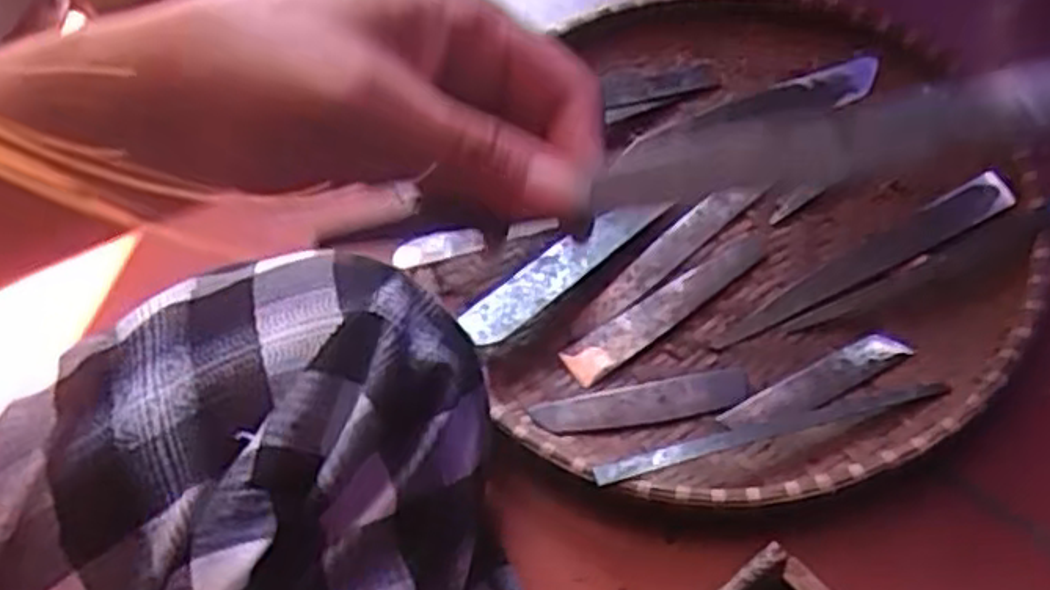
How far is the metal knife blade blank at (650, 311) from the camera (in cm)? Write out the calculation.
Edges: (569, 373), (765, 244)
True size ~ 13.1 cm
Size in the image = sqrt((765 - 569)**2 + (373 - 244)**2) = 235 px
Focal length ~ 980 px
Distance from the camera = focal length * true size / size in the image = 980 * 13.1 / 235 = 54.6 cm
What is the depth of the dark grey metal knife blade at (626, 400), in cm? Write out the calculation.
Edges: (537, 427), (750, 383)
True size ~ 11.5 cm
Size in the image = sqrt((750 - 537)**2 + (427 - 383)**2) = 217 px
Distance from the camera = focal length * true size / size in the image = 980 * 11.5 / 217 = 51.9 cm
